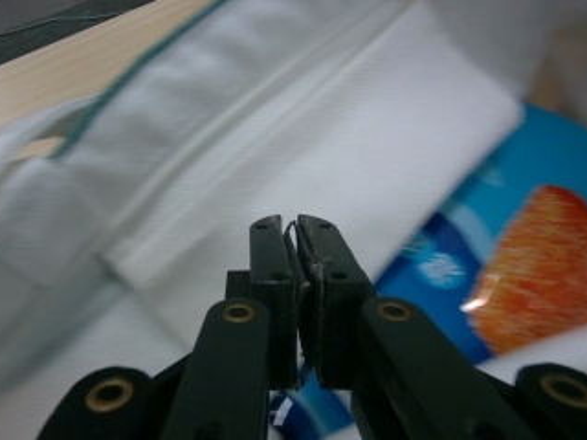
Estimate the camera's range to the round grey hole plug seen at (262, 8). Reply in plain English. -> I can't tell, because I don't see any round grey hole plug.
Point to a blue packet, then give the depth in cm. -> (531, 228), 17.1 cm
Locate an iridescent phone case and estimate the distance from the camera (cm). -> This photo doesn't show any iridescent phone case.
